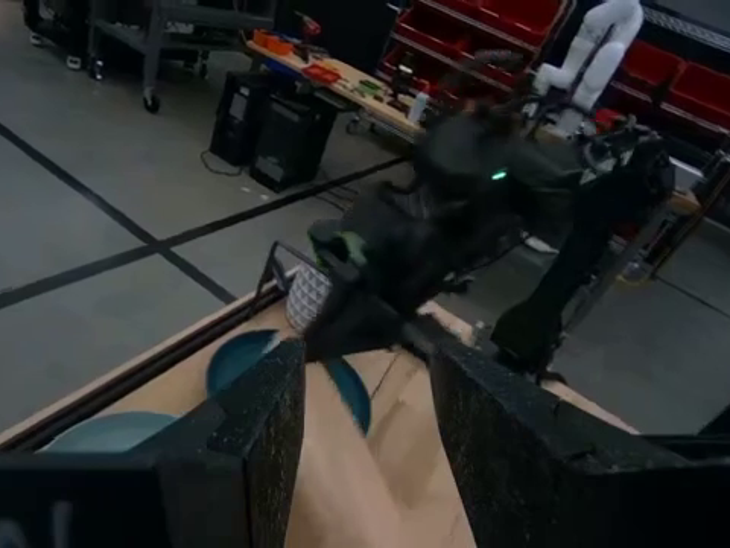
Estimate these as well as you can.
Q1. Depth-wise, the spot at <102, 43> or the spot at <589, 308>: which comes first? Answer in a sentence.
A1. Comparing the spot at <102, 43> with the spot at <589, 308>, the nearer to the camera is the spot at <589, 308>.

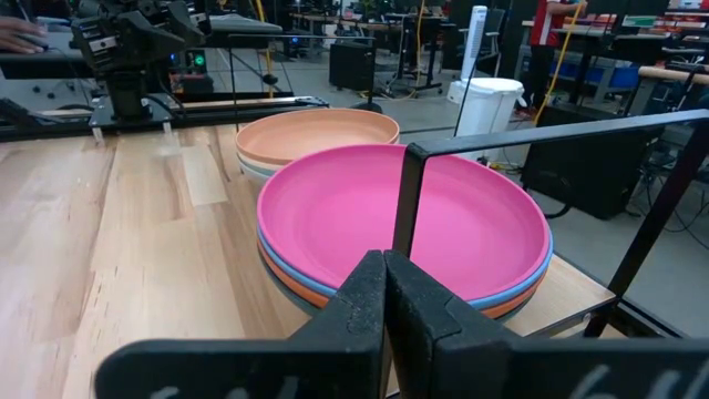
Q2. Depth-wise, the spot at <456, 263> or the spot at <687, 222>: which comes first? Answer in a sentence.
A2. Comparing the spot at <456, 263> with the spot at <687, 222>, the nearer to the camera is the spot at <456, 263>.

